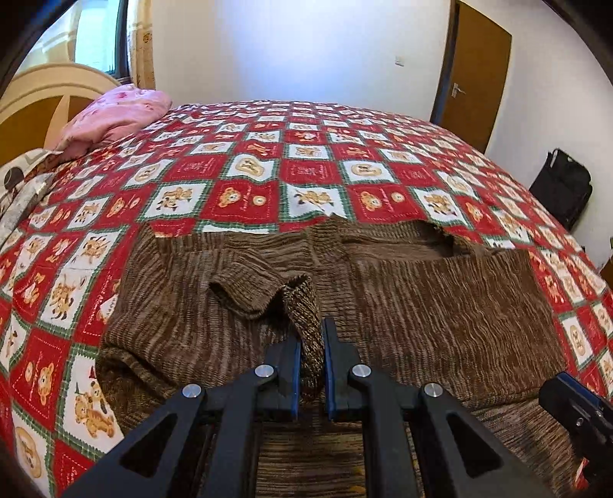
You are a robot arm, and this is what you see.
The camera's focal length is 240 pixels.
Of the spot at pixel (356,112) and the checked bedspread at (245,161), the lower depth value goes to the checked bedspread at (245,161).
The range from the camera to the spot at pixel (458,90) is 57.5 inches.
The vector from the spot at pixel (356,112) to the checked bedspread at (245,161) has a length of 31.2 inches.
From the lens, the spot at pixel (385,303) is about 7.0 inches away.
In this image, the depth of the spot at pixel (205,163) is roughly 13.8 inches.
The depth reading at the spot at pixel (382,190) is 12.8 inches.
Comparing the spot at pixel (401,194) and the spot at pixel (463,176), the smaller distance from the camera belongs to the spot at pixel (401,194).
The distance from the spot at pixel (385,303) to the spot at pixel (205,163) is 14.1 inches.
